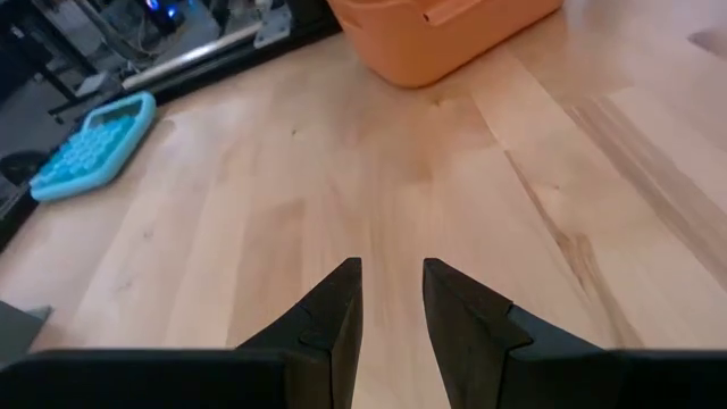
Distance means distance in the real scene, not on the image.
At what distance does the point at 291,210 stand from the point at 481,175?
132 mm

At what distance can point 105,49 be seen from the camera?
13.892ft

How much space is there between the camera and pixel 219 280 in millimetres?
244

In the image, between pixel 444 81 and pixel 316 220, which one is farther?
pixel 444 81

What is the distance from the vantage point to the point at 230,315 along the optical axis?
0.221 metres

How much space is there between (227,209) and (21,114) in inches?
213.15

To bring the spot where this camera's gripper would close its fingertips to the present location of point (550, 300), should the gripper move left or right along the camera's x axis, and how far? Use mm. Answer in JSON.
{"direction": "right", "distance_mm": 72}

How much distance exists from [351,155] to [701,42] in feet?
0.796

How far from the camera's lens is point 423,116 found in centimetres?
28.6

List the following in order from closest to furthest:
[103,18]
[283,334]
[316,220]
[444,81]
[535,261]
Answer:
[283,334] → [535,261] → [316,220] → [444,81] → [103,18]

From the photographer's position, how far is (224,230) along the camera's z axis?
0.277 m

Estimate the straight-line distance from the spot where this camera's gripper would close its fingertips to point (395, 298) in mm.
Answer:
86

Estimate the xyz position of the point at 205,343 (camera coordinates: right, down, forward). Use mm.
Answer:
(-94, 79, 214)

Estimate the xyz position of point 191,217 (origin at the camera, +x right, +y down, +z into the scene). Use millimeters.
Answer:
(-145, 8, 304)

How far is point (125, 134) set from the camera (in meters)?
0.423

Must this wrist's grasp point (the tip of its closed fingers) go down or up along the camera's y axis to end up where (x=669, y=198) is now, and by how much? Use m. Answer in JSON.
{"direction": "up", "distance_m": 0.024}

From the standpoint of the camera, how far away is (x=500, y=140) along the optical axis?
24.0cm

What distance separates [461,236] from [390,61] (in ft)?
0.539

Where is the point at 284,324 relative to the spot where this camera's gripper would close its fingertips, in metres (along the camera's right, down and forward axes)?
(-0.025, 0.001, -0.045)

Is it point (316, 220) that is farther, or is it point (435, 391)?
point (316, 220)

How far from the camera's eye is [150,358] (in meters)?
0.034

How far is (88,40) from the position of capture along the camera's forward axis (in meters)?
4.111

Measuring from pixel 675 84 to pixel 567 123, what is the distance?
2.56 inches

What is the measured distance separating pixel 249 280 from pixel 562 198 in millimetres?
191

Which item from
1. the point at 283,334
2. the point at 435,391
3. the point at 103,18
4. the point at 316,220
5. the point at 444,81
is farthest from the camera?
the point at 103,18

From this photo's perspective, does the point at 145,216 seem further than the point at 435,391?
Yes

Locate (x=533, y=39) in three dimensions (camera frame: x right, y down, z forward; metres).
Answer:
(0.139, -0.141, 0.305)
